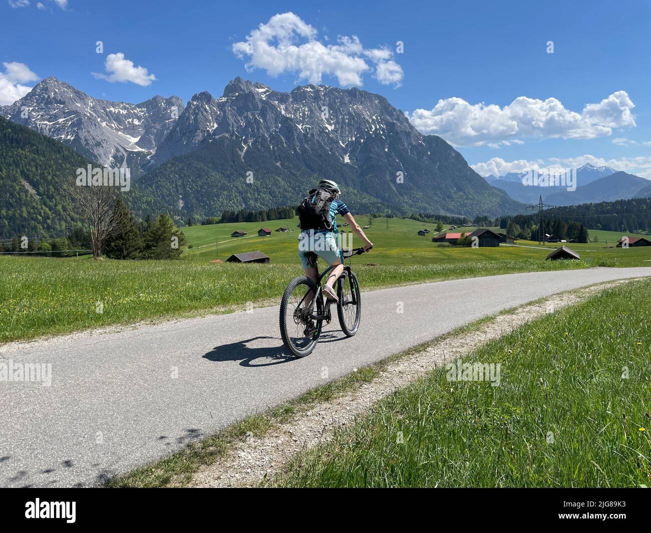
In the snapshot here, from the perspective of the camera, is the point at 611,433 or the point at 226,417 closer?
the point at 611,433

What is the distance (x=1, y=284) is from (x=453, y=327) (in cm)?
1312

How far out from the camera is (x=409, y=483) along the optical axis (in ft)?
9.31

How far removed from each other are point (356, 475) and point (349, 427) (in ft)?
3.38

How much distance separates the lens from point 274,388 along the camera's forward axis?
5.20m

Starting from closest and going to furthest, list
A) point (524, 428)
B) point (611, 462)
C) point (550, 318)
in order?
point (611, 462) < point (524, 428) < point (550, 318)

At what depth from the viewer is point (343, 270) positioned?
25.3ft

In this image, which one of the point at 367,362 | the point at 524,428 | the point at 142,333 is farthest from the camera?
the point at 142,333

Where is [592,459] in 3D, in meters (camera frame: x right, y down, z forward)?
(2.12, 1.54, 3.06)

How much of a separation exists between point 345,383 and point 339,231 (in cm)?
300

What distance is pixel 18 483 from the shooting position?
2980 millimetres

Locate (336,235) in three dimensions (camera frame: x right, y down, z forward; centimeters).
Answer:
(20, -57, 717)

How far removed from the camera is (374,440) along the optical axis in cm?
357

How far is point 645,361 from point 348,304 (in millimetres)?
4845

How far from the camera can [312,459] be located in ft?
10.9

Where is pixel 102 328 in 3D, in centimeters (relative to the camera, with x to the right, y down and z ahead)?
(-481, 134, 831)

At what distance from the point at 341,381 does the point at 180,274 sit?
12.6 meters

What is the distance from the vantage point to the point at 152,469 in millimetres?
3252

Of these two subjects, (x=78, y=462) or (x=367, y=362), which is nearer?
(x=78, y=462)

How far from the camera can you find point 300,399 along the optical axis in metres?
4.83

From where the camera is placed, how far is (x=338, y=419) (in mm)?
4312

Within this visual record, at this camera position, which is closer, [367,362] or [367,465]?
[367,465]

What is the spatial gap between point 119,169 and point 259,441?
55497 millimetres
